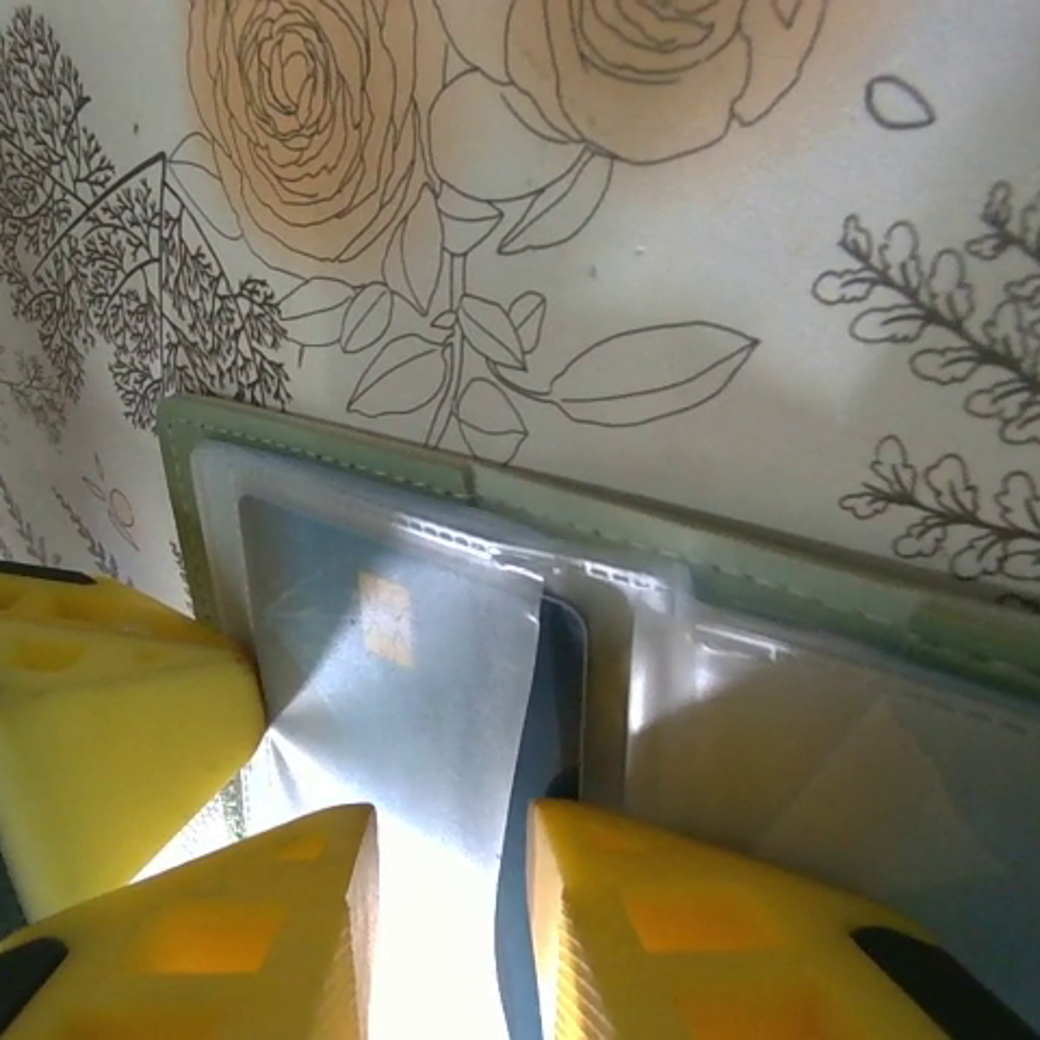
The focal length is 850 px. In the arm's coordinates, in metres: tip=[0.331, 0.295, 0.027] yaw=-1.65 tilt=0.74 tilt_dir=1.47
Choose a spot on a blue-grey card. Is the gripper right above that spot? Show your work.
Blue-grey card: pixel (397, 674)
Where the gripper would land: (499, 803)
Offset right in the picture ≈ -0.016 m
Offset up in the picture ≈ 0.012 m
Picture right, in the arm's axes = (cos(yaw), sin(yaw)) = (cos(-1.65), sin(-1.65)) = (-0.079, -0.997)
Picture up, in the arm's axes = (-sin(yaw), cos(yaw)) = (0.997, -0.079)
Move = offset right × picture right + offset up × picture up = -0.016 × (-0.079, -0.997) + 0.012 × (0.997, -0.079) = (0.013, 0.015) m
New position = tip + move = (0.331, 0.295) + (0.013, 0.015) = (0.344, 0.310) m
Distance to move = √(0.013² + 0.015²) = 0.01985 m
Lined up (within 0.02 m)? 0.01985 < 0.02, so yes
